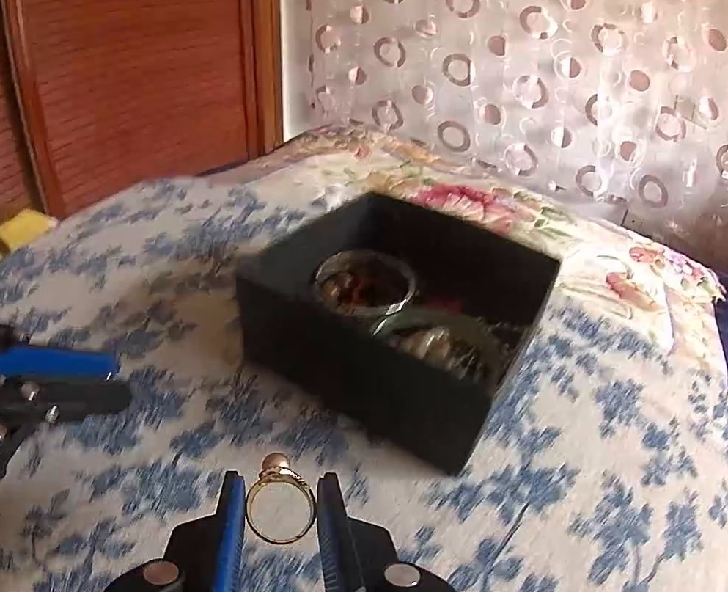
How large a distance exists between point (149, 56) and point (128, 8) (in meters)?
0.14

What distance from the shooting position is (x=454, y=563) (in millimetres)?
152

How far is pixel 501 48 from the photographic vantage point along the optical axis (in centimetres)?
168.7

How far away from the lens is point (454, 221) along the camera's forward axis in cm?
26.8

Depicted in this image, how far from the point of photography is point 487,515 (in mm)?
172

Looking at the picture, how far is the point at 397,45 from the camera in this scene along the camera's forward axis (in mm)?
1876

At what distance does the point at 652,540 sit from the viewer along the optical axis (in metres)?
0.16

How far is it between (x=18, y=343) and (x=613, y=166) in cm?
210.3

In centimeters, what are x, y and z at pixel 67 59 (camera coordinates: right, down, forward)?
(-56.0, -52.2, 68.7)

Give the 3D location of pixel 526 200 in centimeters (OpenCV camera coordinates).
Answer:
(46.5, -28.0, 121.0)

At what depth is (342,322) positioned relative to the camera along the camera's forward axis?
178 mm

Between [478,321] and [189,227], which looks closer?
[478,321]

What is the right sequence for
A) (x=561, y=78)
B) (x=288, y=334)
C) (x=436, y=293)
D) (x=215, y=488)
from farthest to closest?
(x=561, y=78), (x=436, y=293), (x=288, y=334), (x=215, y=488)

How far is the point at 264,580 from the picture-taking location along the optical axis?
0.14 m

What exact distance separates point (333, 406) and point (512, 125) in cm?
196.3

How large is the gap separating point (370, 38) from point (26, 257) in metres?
2.02

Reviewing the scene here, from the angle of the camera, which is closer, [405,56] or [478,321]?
[478,321]
